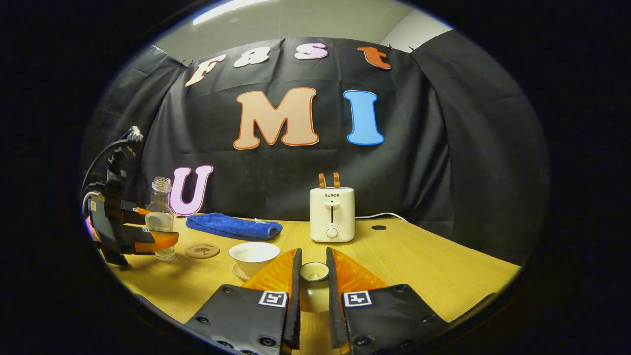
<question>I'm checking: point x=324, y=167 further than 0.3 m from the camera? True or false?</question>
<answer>True.</answer>
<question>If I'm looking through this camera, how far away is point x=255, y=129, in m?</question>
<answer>0.651 m.</answer>
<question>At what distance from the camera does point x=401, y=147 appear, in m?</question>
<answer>0.655 m.</answer>
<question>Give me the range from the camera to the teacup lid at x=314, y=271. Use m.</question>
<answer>0.113 m.</answer>
